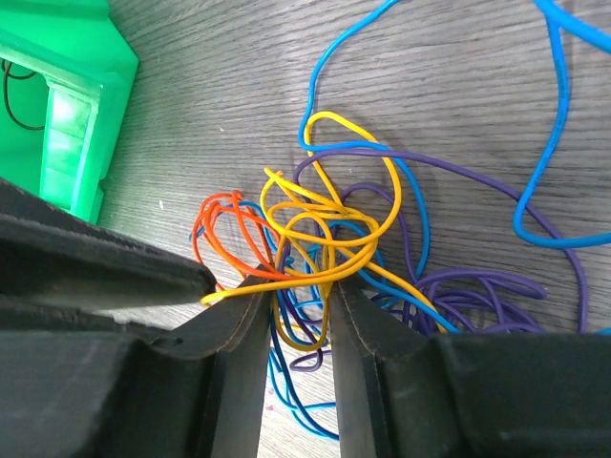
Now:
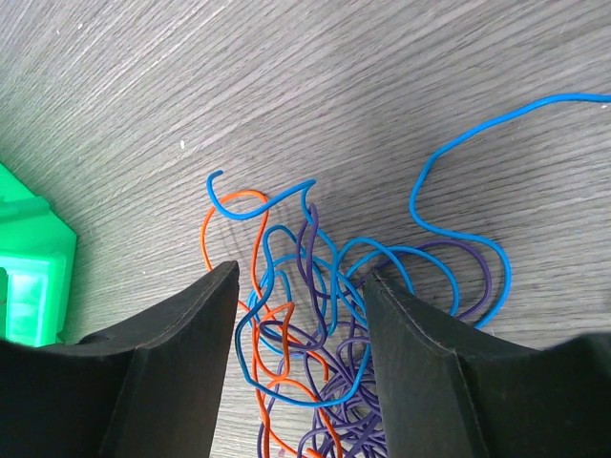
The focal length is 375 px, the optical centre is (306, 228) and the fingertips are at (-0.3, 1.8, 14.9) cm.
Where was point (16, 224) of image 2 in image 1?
[63, 22]
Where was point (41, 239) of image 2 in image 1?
[95, 52]
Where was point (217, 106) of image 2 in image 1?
out of view
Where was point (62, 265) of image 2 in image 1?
[117, 94]
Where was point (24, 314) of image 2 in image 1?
[64, 147]
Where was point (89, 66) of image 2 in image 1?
out of view
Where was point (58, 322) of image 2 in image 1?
[103, 167]
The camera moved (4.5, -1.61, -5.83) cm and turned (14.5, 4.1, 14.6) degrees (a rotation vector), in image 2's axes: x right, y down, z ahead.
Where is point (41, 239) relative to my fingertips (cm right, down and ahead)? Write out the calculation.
In image 1: (95, 52)
Lens distortion: small
Corrected for the turn = (95, 52) rotated by (-14.5, -4.1, -14.6) degrees = (48, 210)
Shift in y = 210 − 239 = -29 px
Pixels from centre = 210 − 228 = -18 px
Depth = (focal length × move down − pixels from centre × move ahead) / shift = (375 × (-1.61) − (-18) × (-5.83)) / (-29) = (-603.75 − 104.94) / (-29) = -708.69 / (-29) = 24.4 cm
Right of the camera ≈ -17.5 cm
Down from the camera ≈ 0.7 cm
From the fingertips = (right, down, depth) − fingertips = (-17.5, 0.7, 24.4) − (-0.3, 1.8, 14.9) = (-17.2, -1.1, 9.5) cm
Is that point where the fingertips would close? no
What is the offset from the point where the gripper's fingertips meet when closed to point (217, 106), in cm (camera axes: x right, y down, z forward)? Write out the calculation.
In image 1: out of view, so can't triangulate
Depth ≈ 16.7 cm
Right of the camera = (x − centre x) × depth / focal length = (217 − 306) × 16.7 / 375 = -4.0 cm
Down from the camera = (y − centre y) × depth / focal length = (106 − 228) × 16.7 / 375 = -5.4 cm
From the fingertips = (right, down, depth) − fingertips = (-4.0, -5.4, 16.7) − (-0.3, 1.8, 14.9) = (-3.7, -7.2, 1.8) cm
Is that point where the fingertips would close? no
